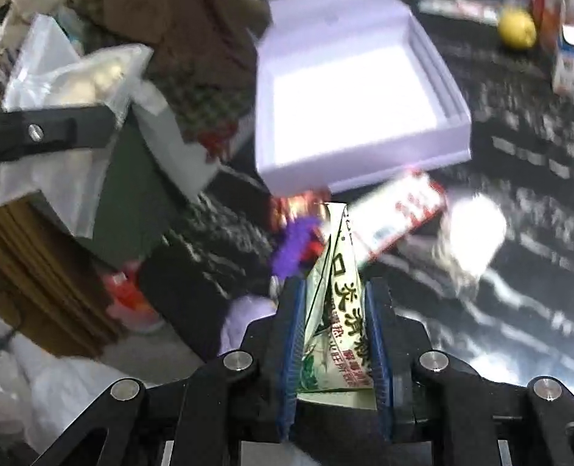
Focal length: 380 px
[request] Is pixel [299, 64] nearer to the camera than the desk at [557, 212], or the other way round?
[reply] desk at [557, 212]
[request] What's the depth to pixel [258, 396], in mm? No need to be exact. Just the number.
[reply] 76
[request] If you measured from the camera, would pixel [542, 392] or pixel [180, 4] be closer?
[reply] pixel [542, 392]
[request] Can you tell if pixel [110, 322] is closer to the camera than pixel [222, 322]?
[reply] no
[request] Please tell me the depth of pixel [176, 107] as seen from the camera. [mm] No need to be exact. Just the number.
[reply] 936
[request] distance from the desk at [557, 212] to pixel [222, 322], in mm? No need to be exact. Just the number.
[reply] 346
